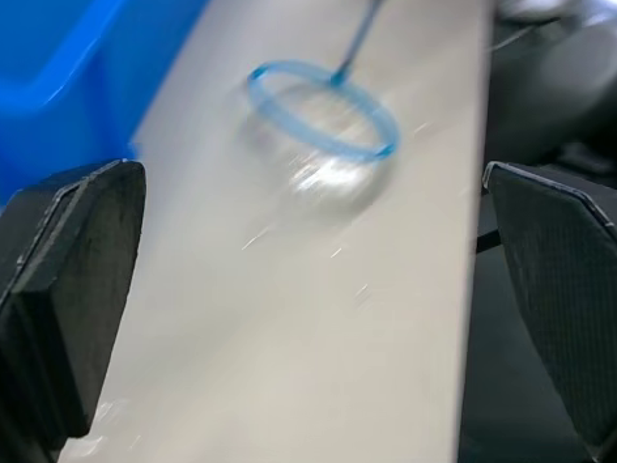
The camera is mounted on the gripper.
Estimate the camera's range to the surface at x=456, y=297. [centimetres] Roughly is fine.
about 21 centimeters
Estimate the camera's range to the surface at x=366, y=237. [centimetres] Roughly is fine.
about 21 centimeters
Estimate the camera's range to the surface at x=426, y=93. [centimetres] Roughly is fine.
about 26 centimeters
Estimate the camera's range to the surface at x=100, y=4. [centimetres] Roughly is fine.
about 15 centimeters
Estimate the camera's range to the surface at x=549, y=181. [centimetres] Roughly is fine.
about 8 centimeters
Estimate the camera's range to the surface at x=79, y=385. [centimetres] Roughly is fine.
about 7 centimeters
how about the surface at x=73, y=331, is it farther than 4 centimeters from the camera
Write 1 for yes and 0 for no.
1
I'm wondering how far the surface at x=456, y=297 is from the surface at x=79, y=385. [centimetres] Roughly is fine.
about 17 centimeters
